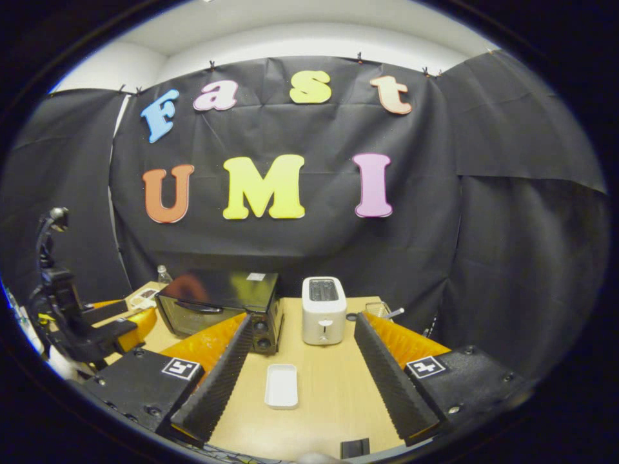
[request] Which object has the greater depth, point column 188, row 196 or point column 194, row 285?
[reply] point column 188, row 196
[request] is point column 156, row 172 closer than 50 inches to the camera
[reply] Yes.
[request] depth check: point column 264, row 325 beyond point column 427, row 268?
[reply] No.
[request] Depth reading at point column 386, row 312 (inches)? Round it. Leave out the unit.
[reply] 24
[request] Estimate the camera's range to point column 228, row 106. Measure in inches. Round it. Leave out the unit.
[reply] 29
